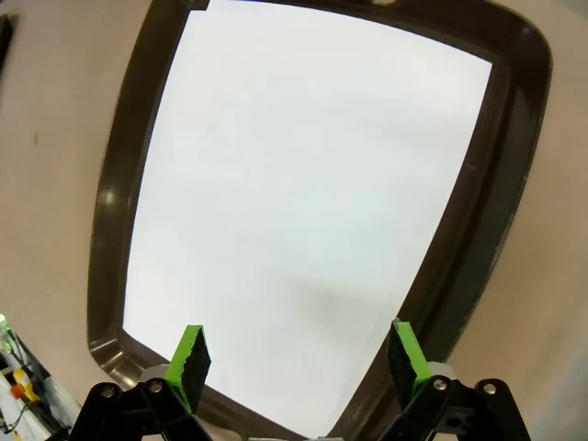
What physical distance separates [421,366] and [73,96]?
389mm

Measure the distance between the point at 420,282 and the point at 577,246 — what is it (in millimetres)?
111

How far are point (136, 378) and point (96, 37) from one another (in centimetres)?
35.9

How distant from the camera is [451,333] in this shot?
0.173m

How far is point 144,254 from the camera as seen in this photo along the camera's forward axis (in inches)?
10.32

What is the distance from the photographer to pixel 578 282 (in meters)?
0.158

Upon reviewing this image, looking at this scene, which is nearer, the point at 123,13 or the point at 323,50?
the point at 323,50

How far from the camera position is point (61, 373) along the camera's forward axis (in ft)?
1.229

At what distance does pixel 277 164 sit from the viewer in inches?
8.37

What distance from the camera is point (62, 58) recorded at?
0.286 metres

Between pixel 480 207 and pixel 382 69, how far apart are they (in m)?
0.101

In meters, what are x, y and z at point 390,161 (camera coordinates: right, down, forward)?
(0.056, -0.041, 0.189)

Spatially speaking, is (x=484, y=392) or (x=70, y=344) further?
(x=70, y=344)

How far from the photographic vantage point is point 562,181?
15.4 centimetres

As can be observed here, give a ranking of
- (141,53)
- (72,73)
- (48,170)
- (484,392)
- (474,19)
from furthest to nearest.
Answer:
(48,170) → (72,73) → (141,53) → (474,19) → (484,392)

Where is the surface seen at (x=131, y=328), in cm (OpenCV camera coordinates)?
(-15.8, 9.4, 28.3)

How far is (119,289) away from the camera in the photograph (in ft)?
0.918

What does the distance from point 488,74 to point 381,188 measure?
100 millimetres

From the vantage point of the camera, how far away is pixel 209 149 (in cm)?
22.7

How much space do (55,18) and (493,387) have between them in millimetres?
548

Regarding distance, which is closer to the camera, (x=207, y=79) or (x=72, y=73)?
(x=207, y=79)

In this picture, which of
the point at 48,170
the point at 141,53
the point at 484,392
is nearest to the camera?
the point at 484,392

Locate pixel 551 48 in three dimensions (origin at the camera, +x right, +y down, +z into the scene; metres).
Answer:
(0.164, -0.117, 0.141)
